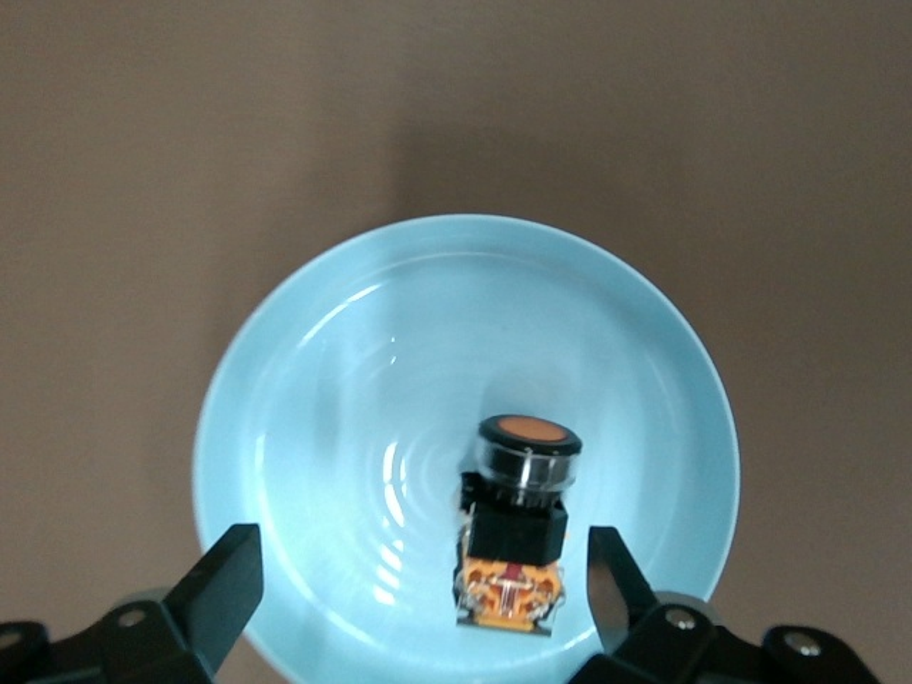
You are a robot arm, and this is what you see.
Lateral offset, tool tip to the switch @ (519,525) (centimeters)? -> Right 2.9 cm.
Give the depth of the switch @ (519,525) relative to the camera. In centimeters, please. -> 17.8 cm.
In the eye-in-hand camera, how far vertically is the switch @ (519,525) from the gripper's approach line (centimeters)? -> Up 0.4 cm.
